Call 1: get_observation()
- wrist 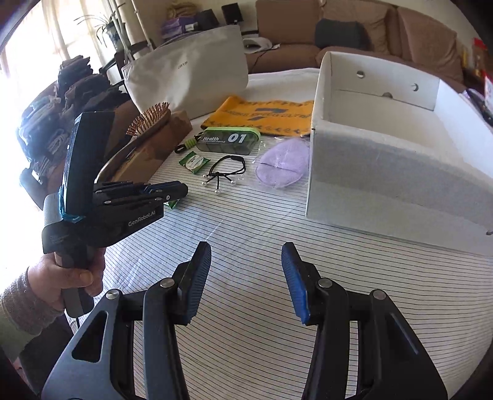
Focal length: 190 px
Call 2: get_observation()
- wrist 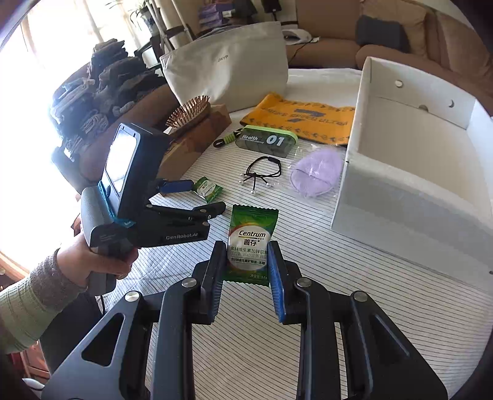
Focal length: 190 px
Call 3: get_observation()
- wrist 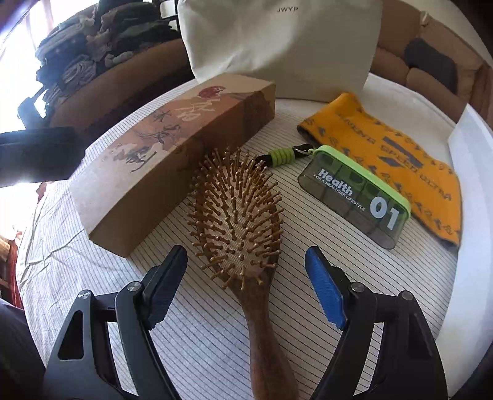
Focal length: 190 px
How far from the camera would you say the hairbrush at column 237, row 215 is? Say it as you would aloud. One hundred twenty-eight millimetres
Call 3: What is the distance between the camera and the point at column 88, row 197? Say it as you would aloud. One hundred twelve millimetres
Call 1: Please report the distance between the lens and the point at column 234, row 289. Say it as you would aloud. One hundred sixty-six millimetres
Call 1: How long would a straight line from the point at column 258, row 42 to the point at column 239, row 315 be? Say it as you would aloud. One thousand three hundred forty-four millimetres
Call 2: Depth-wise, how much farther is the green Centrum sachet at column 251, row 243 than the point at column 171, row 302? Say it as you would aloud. Fifty-six millimetres
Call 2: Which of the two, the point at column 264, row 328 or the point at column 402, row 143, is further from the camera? The point at column 402, row 143
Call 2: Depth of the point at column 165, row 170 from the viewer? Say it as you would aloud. Two hundred ninety-eight millimetres
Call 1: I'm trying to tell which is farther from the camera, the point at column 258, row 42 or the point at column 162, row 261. The point at column 258, row 42
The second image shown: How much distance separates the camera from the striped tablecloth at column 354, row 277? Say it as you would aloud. One hundred sixty-two millimetres
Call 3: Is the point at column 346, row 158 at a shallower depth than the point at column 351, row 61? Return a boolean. True
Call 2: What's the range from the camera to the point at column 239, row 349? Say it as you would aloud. One hundred forty-nine millimetres
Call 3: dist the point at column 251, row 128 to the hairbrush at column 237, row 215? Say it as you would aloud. One hundred eight millimetres
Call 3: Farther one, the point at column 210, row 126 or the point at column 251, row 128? The point at column 251, row 128
